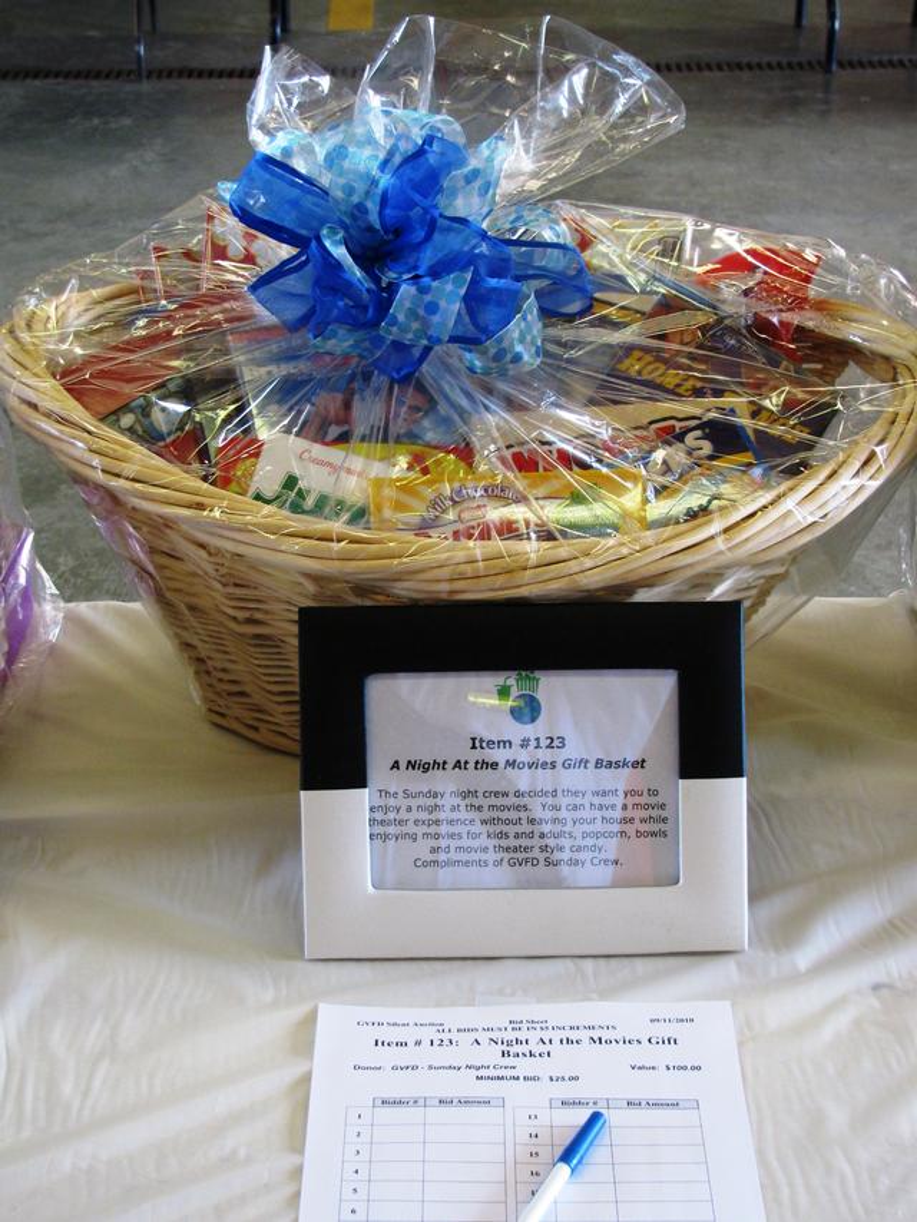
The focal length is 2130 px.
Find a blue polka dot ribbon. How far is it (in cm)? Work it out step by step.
Location: (407, 245)
Opposite edges: (238, 182), (582, 311)
Span in the image = √((582 - 238)² + (311 - 182)²) = 367 px
Physical span ≈ 20.8 cm
Distance from the camera = focal length × physical span / span in the image = 2130 × 20.8 / 367 = 120.7 cm
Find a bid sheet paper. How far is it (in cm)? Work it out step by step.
Location: (523, 1113)
Opposite edges: (308, 1118), (747, 1118)
Span in the image = 747 - 308 = 439 px
Physical span ≈ 22.2 cm
Distance from the camera = focal length × physical span / span in the image = 2130 × 22.2 / 439 = 107.7 cm
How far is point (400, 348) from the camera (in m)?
1.225
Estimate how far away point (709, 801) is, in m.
1.149
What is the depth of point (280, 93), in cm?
138.4
